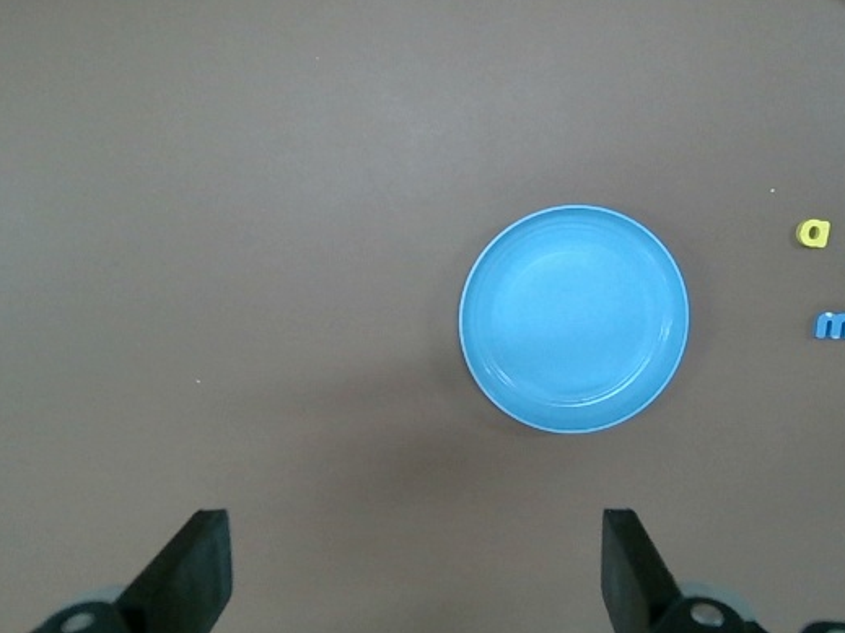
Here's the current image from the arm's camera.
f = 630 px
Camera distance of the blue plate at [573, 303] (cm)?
55.5
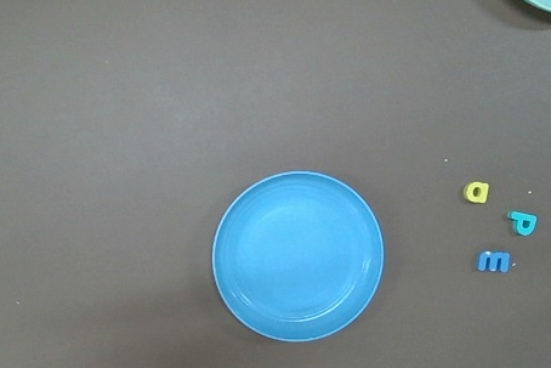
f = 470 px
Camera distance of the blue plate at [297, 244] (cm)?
55.5
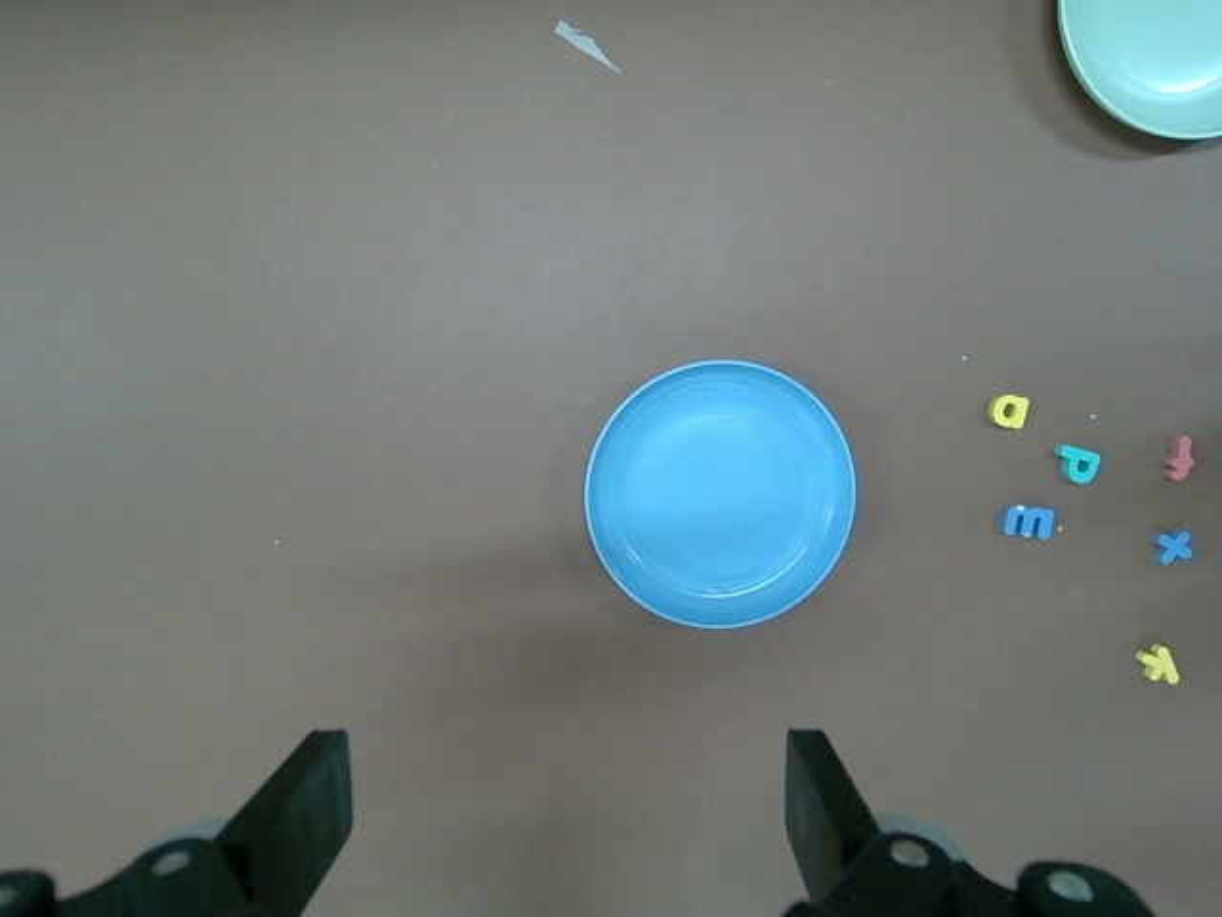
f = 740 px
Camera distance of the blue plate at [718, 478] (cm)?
55.3
